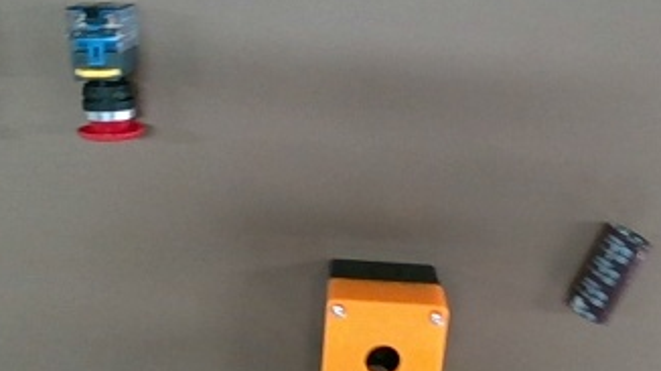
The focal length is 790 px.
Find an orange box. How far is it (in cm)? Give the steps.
Location: (386, 307)
Opposite edges: (325, 335), (445, 344)
Apparent size = √((445 - 325)² + (344 - 335)²) = 120 px
Actual size ≈ 7.2 cm
Distance = focal length × actual size / apparent size = 790 × 7.2 / 120 = 47.4 cm
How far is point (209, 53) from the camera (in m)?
0.47
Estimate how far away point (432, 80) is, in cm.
48.7
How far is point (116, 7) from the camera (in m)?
0.45
